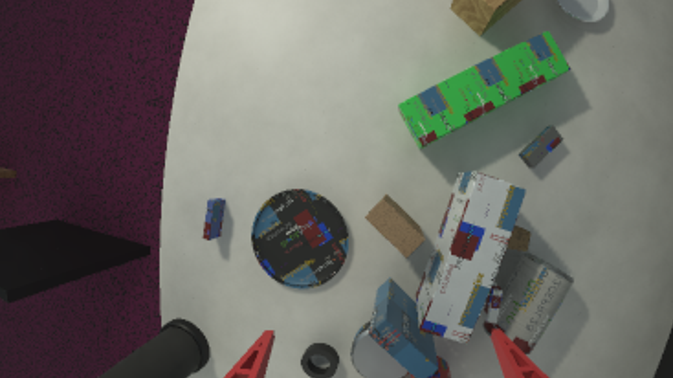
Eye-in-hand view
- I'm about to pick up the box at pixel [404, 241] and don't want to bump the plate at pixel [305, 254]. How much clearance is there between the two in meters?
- About 0.036 m.
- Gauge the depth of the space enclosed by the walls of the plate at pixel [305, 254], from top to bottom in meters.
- About 0.007 m.
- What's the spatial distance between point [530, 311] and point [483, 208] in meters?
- About 0.148 m.
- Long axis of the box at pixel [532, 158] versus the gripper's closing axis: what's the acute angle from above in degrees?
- About 42 degrees.
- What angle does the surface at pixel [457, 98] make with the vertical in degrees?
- About 90 degrees.
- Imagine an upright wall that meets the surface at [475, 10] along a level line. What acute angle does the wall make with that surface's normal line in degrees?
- About 90 degrees.
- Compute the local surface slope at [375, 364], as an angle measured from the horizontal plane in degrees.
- About 0 degrees.
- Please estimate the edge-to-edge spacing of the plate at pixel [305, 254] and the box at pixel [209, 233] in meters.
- About 0.049 m.
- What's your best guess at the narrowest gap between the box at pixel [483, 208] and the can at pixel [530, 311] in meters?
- About 0.039 m.
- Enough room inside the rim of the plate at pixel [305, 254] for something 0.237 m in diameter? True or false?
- False.
